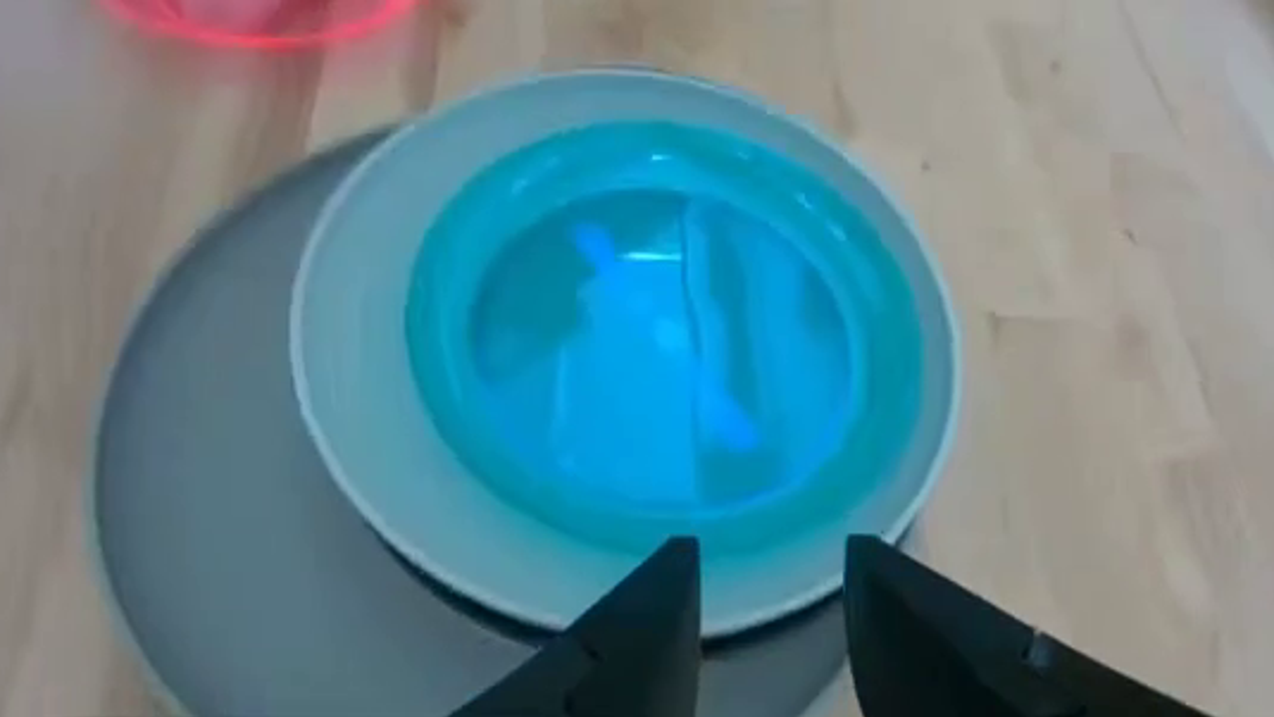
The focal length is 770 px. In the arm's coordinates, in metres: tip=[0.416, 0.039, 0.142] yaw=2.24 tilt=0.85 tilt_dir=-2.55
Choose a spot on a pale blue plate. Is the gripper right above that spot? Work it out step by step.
Pale blue plate: pixel (358, 453)
Where the gripper would land: (683, 709)
Offset right in the image ≈ -0.087 m
Offset up in the image ≈ 0.048 m
Image right, in the arm's axes = (cos(yaw), sin(yaw)) = (cos(2.24), sin(2.24)) = (-0.620, 0.784)
Image up, in the arm's axes = (-sin(yaw), cos(yaw)) = (-0.784, -0.620)
Move = offset right * image right + offset up * image up = -0.087 * (-0.620, 0.784) + 0.048 * (-0.784, -0.620) = (0.016, -0.098) m
Goal = tip + move = (0.416, 0.039) + (0.016, -0.098) = (0.432, -0.059) m
Distance to move = sqrt(0.016^2 + (-0.098)^2) = 0.099 m
Lined up (within 0.02 m)? 0.099 >= 0.02, so no
